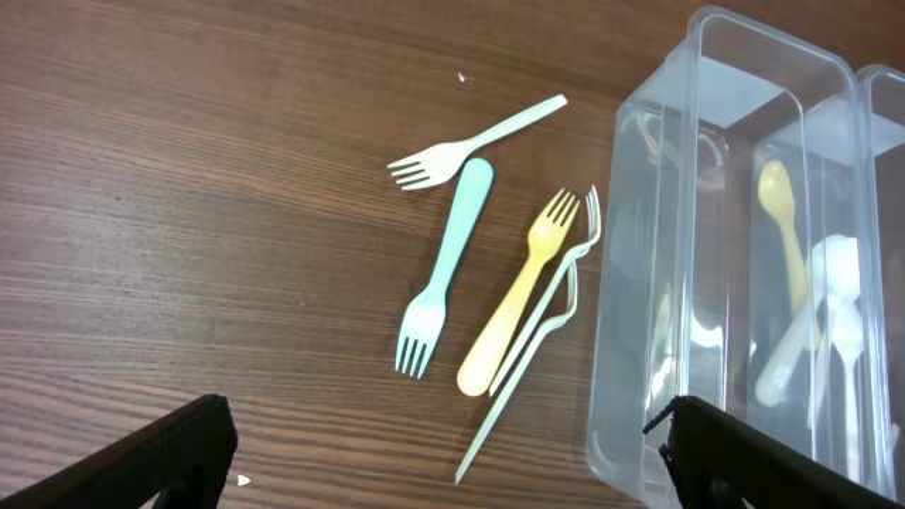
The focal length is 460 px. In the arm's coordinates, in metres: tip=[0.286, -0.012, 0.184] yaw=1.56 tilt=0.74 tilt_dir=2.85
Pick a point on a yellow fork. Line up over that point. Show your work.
Yellow fork: at (552, 225)
Where the gripper would land: (371, 385)
Error right in the picture ≈ 0.124 m
Error up in the picture ≈ 0.113 m
Picture right, in the arm's axes = (cos(yaw), sin(yaw)) = (cos(1.56), sin(1.56)) = (0.011, 1.000)
Picture up, in the arm's axes = (-sin(yaw), cos(yaw)) = (-1.000, 0.011)
Move = error right × picture right + error up × picture up = 0.124 × (0.011, 1.000) + 0.113 × (-1.000, 0.011) = (-0.112, 0.125) m
Target = tip + move = (0.286, -0.012) + (-0.112, 0.125) = (0.174, 0.113) m
Length of the move = √((-0.112)² + 0.125²) = 0.168 m
Lined up to begin with (within 0.02 m)? 0.168 ≥ 0.02, so no
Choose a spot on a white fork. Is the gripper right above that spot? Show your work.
White fork: at (434, 163)
Where the gripper would land: (371, 385)
Error right in the picture ≈ 0.036 m
Error up in the picture ≈ 0.151 m
Picture right, in the arm's axes = (cos(yaw), sin(yaw)) = (cos(1.56), sin(1.56)) = (0.011, 1.000)
Picture up, in the arm's axes = (-sin(yaw), cos(yaw)) = (-1.000, 0.011)
Move = error right × picture right + error up × picture up = 0.036 × (0.011, 1.000) + 0.151 × (-1.000, 0.011) = (-0.151, 0.038) m
Target = tip + move = (0.286, -0.012) + (-0.151, 0.038) = (0.135, 0.026) m
Length of the move = √((-0.151)² + 0.038²) = 0.156 m
Lined up (within 0.02 m)? 0.156 ≥ 0.02, so no
